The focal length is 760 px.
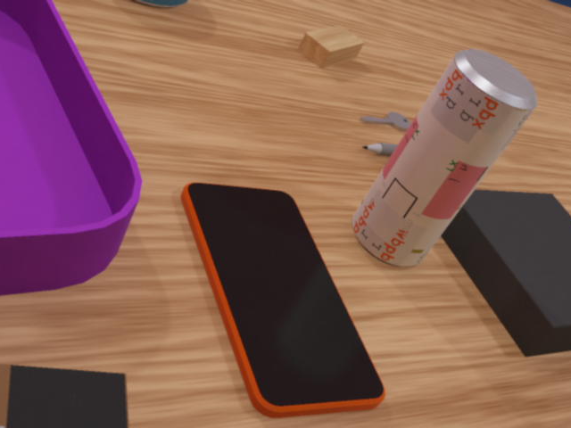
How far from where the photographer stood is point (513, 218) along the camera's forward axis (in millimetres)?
520

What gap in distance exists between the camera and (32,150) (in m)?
0.410

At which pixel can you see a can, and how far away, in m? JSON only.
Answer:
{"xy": [442, 157], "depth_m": 0.418}

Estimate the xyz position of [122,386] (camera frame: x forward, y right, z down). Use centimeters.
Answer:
(25.1, -5.3, 5.7)

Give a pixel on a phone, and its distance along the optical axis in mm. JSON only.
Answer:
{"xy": [279, 304], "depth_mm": 392}

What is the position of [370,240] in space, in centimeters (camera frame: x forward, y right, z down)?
(46.3, 5.2, 1.6)

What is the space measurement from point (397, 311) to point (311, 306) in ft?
0.216

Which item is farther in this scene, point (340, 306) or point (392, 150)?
point (392, 150)

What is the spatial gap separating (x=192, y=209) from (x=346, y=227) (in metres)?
0.110

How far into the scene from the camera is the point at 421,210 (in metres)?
0.440

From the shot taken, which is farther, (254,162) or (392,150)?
(392,150)

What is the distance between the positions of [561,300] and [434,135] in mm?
142

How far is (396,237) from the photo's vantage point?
1.489 feet

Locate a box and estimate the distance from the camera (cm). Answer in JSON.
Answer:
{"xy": [543, 274], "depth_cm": 48.1}

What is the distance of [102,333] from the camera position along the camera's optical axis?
0.344m

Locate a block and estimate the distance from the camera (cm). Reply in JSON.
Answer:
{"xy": [330, 45], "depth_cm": 63.7}

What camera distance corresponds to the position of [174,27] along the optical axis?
58.3 cm

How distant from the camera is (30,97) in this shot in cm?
44.2

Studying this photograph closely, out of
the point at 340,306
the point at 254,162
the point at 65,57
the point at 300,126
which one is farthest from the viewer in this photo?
the point at 300,126

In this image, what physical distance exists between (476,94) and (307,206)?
0.136m

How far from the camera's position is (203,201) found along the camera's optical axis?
0.429m
